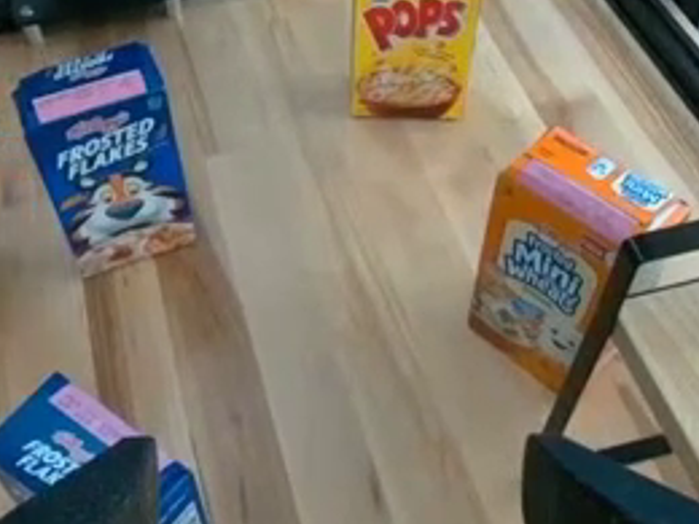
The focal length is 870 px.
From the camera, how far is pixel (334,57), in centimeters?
I'd estimate 63.9 cm.
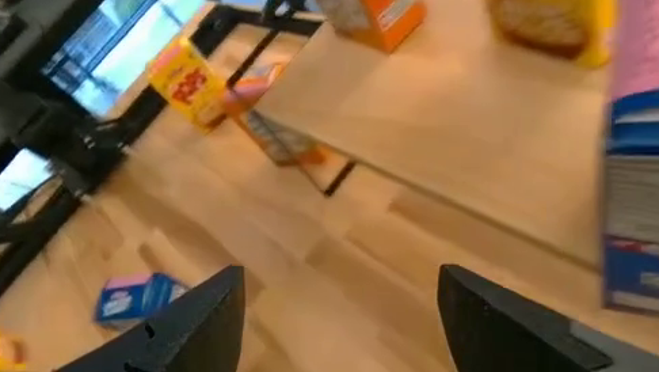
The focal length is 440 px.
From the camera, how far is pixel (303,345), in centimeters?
I'd estimate 40.7 cm.
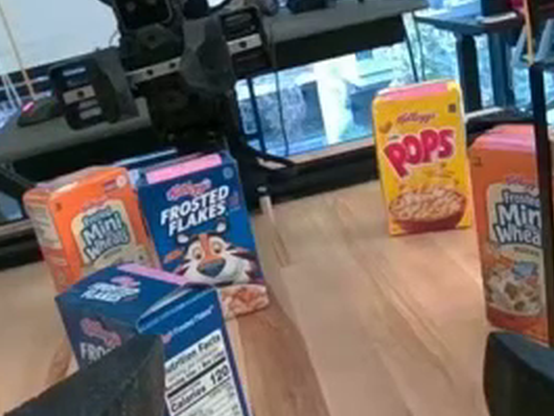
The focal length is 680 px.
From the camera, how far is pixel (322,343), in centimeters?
I'd estimate 46.4 cm.
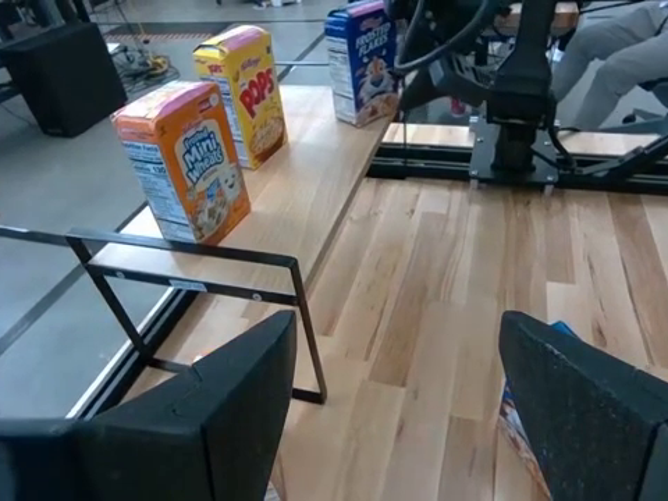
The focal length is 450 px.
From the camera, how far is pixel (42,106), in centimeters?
I'd estimate 302.5 cm.
